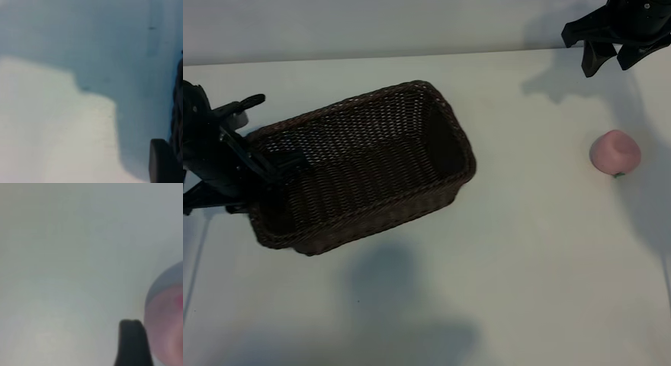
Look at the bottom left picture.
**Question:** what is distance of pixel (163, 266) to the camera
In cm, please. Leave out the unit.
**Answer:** 26.6

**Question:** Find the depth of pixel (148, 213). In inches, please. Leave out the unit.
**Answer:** 10.1

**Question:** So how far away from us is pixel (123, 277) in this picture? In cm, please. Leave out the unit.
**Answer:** 26.8

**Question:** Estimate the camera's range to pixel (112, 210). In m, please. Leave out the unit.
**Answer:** 0.256

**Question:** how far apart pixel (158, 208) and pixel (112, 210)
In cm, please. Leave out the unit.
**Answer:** 4.0

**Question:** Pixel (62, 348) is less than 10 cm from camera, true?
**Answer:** Nope

